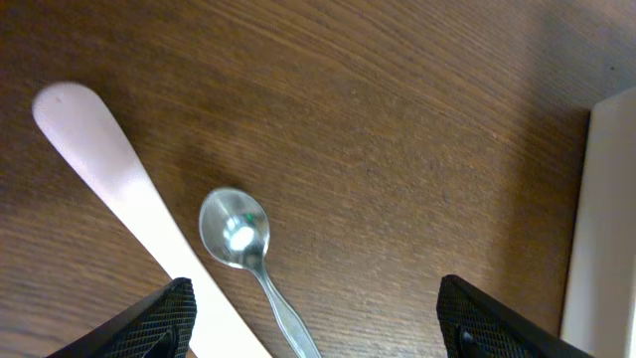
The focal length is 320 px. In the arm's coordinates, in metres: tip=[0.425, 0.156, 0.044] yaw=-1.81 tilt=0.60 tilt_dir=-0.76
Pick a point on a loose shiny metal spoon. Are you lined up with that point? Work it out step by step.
Loose shiny metal spoon: at (236, 231)
Going straight down, the gripper lands at: (276, 259)
Gap right in the image: about -0.020 m
Gap up in the image: about 0.014 m
Image right, in the arm's axes = (cos(yaw), sin(yaw)) = (cos(-1.81), sin(-1.81)) = (-0.237, -0.972)
Image up, in the arm's axes = (-sin(yaw), cos(yaw)) = (0.972, -0.237)
Move = gap right * image right + gap up * image up = -0.020 * (-0.237, -0.972) + 0.014 * (0.972, -0.237) = (0.018, 0.016) m
Goal = tip + move = (0.425, 0.156) + (0.018, 0.016) = (0.443, 0.172) m
Distance to move = sqrt(0.018^2 + 0.016^2) = 0.024 m
Lined up (within 0.02 m)? 0.024 >= 0.02, so no
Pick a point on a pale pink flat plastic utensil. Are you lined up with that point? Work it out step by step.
Pale pink flat plastic utensil: at (109, 179)
Going straight down, the gripper lands at: (276, 259)
Gap right in the image: about -0.068 m
Gap up in the image: about 0.034 m
Image right, in the arm's axes = (cos(yaw), sin(yaw)) = (cos(-1.81), sin(-1.81)) = (-0.237, -0.972)
Image up, in the arm's axes = (-sin(yaw), cos(yaw)) = (0.972, -0.237)
Move = gap right * image right + gap up * image up = -0.068 * (-0.237, -0.972) + 0.034 * (0.972, -0.237) = (0.049, 0.058) m
Goal = tip + move = (0.425, 0.156) + (0.049, 0.058) = (0.474, 0.214) m
Distance to move = sqrt(0.049^2 + 0.058^2) = 0.076 m
Lined up (within 0.02 m)? 0.076 >= 0.02, so no
